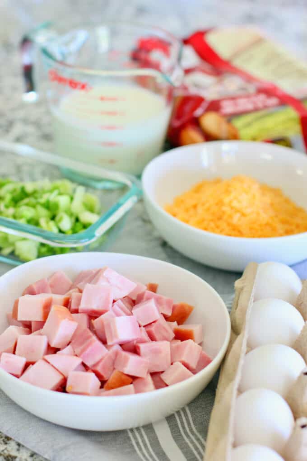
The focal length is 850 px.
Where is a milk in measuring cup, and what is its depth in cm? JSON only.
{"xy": [111, 125], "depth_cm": 91.0}
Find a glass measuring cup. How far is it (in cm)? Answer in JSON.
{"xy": [105, 90], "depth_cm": 94.3}
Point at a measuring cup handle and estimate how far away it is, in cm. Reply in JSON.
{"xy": [33, 58], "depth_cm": 98.9}
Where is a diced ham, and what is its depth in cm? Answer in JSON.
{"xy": [43, 375], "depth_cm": 64.5}
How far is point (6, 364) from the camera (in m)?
0.652
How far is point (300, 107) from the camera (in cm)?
97.6
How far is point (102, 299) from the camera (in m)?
0.686
